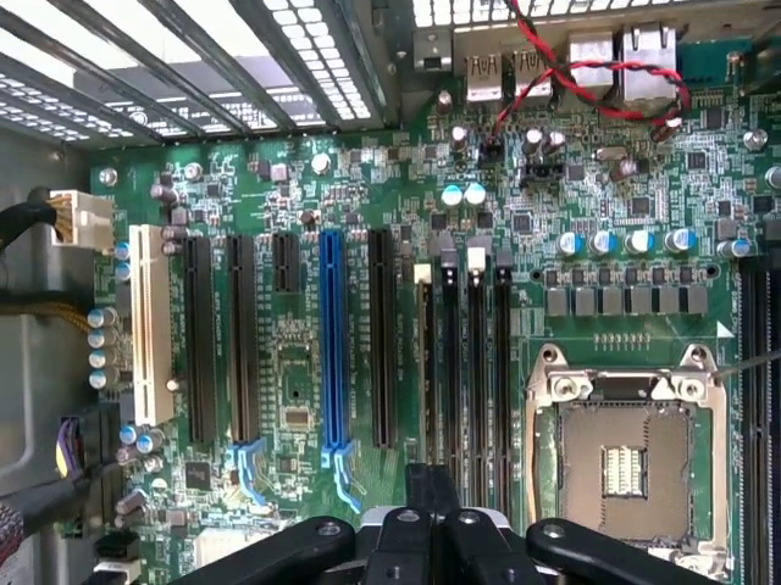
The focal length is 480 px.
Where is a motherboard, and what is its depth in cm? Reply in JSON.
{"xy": [348, 307], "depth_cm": 20.7}
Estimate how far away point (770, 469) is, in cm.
18.3
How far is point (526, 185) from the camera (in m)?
0.196
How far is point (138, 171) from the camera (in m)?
0.218
